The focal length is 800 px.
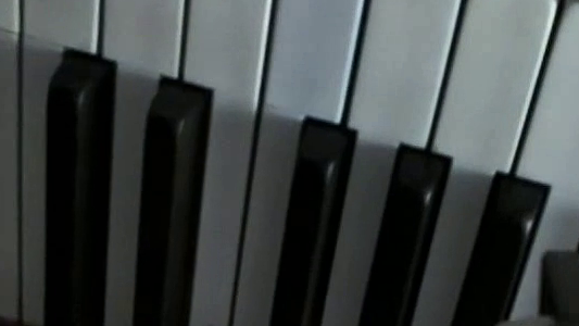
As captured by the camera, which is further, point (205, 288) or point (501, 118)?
point (205, 288)

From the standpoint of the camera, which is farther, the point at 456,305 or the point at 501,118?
the point at 456,305

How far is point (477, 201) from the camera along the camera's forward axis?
8.34 inches

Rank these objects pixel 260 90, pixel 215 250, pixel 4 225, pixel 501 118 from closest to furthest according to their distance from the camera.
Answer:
pixel 501 118, pixel 260 90, pixel 215 250, pixel 4 225

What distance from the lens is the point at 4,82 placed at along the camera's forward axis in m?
0.247

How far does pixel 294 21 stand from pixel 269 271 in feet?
0.244

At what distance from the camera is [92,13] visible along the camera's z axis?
0.231 meters

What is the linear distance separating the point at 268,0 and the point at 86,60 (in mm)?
56

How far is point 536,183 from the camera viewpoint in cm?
20.5

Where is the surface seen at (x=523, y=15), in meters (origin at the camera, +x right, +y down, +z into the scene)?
(0.057, -0.037, 0.192)

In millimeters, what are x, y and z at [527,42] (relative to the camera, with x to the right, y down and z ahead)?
(59, -30, 194)

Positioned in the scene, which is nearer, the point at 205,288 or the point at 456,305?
the point at 456,305

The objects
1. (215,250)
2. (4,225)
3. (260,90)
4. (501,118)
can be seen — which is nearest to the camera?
(501,118)

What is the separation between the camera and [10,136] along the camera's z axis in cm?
25.3

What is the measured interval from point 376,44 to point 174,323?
4.29 inches

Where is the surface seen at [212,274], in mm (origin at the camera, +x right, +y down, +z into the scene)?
(-22, 34, 247)

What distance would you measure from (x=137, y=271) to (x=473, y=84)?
0.112 meters

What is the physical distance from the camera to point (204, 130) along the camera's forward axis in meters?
0.230

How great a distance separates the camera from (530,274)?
213 millimetres

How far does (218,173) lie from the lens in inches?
9.25

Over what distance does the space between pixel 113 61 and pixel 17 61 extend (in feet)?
0.092

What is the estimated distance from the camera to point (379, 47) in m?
0.207

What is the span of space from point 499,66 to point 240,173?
7.9 cm
